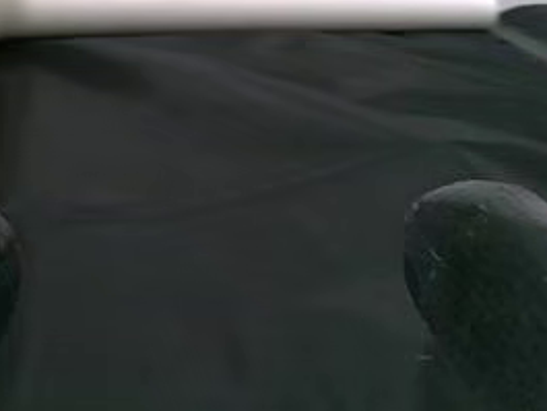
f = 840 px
**Depth-wise, which is further back, the surface at (490, 389) or the surface at (122, 184)?**
The surface at (122, 184).

**In terms of distance from the camera, does the surface at (261, 137) exceed the surface at (170, 193)?**
Yes.

**Okay, the surface at (527, 106) versus the surface at (100, 215): which one's closer to the camera?**
The surface at (100, 215).

**What depth would a depth sensor at the camera report for the surface at (139, 393)?**
Roughly 22.8cm.

**dist the surface at (261, 137) to the surface at (170, 193)?**
Roughly 7.7cm.

**What's the as-the-crow-flies distance from the surface at (490, 389) to the surface at (139, 393)?**
Roughly 15.5cm.

